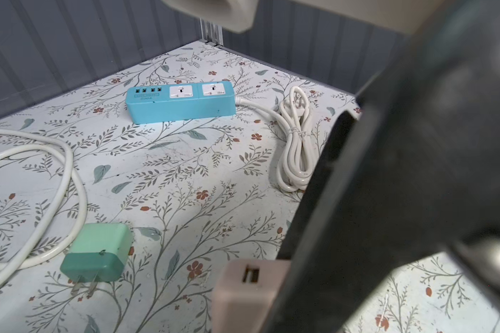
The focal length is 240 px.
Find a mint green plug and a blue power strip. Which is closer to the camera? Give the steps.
Mint green plug: pixel (96, 258), depth: about 20.5 cm
Blue power strip: pixel (160, 103), depth: about 35.5 cm
Compare the depths: 20.5 < 35.5
Closer to the camera: mint green plug
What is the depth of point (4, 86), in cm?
37.5
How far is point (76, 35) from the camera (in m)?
0.423
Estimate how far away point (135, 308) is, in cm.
20.7
